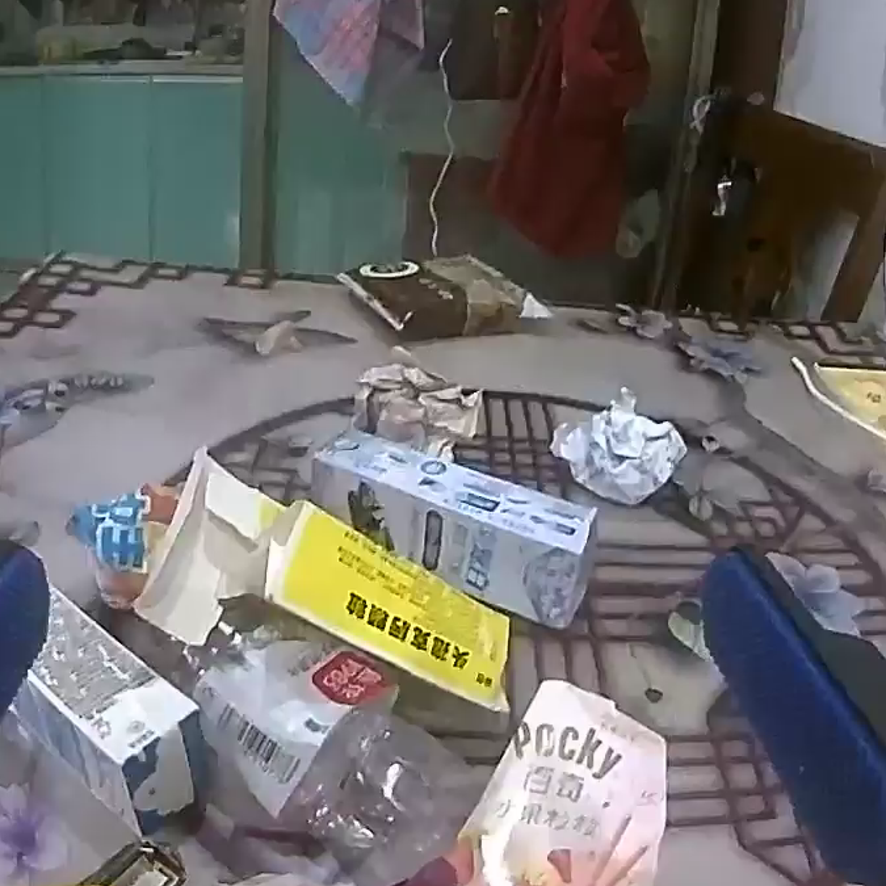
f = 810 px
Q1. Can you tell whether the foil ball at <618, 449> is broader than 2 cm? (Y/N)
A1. Y

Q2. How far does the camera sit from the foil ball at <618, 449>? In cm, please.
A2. about 45.0 cm

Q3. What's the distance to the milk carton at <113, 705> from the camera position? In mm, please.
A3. about 242 mm

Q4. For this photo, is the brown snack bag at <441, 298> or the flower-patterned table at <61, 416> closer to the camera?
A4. the flower-patterned table

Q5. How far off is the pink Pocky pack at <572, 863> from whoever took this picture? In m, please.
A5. about 0.195 m

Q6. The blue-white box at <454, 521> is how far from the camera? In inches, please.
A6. about 14.7 in

